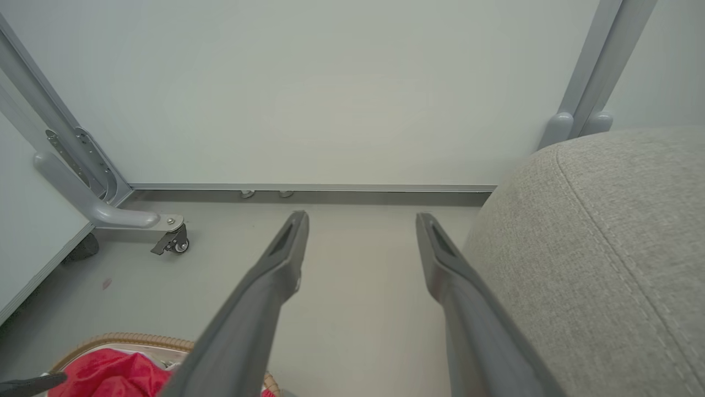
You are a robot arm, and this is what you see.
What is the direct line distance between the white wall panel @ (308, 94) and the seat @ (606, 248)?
About 43.7 centimeters.
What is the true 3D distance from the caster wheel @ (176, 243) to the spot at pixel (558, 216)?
About 64.1 centimeters.
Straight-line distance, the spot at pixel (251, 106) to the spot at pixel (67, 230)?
About 45.2 centimeters.
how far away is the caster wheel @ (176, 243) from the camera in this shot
About 56.1 centimeters.
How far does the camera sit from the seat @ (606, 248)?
About 14.5 centimeters.
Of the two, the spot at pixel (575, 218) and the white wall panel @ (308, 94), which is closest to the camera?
The spot at pixel (575, 218).
